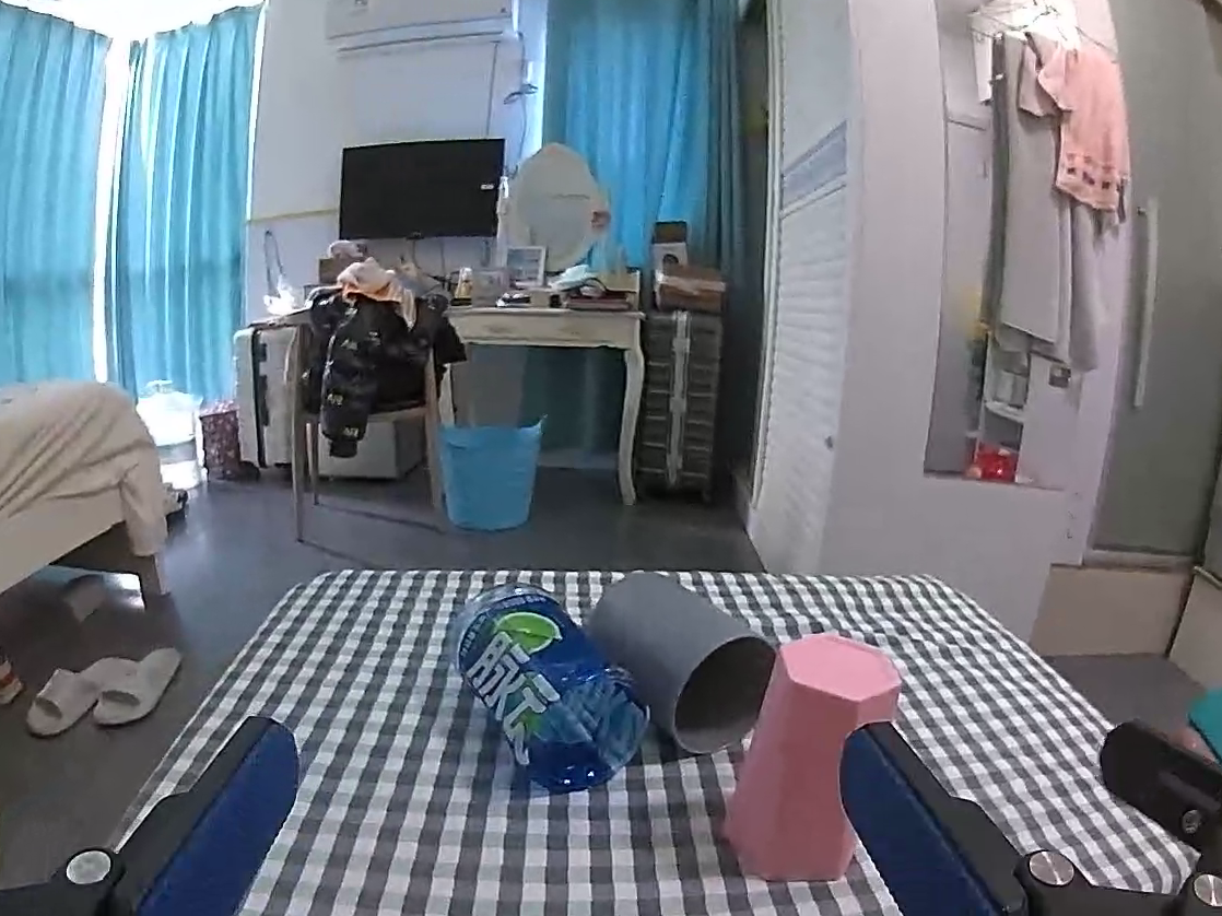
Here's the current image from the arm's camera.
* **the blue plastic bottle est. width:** 6.0cm
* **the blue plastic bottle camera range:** 29.2cm
